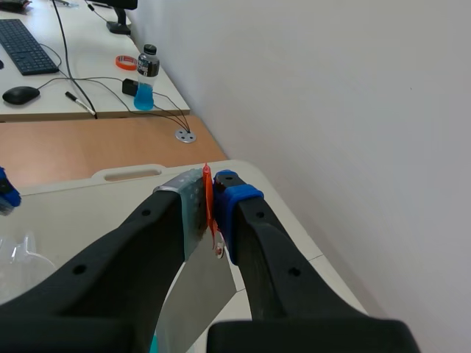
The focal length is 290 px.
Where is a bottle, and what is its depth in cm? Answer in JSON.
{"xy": [148, 62], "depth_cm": 90.7}
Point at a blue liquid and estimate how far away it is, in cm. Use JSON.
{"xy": [144, 98], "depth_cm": 100.9}
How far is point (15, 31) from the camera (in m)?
1.08
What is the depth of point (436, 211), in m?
0.50
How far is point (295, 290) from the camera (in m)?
0.06
